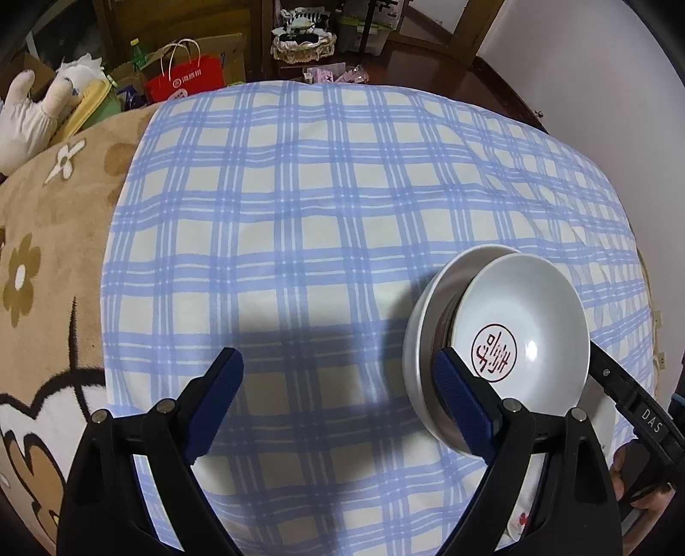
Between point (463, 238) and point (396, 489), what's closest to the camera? point (396, 489)
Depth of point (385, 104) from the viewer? 9.8 inches
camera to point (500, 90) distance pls 48.3 inches
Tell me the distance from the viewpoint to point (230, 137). 8.4 inches
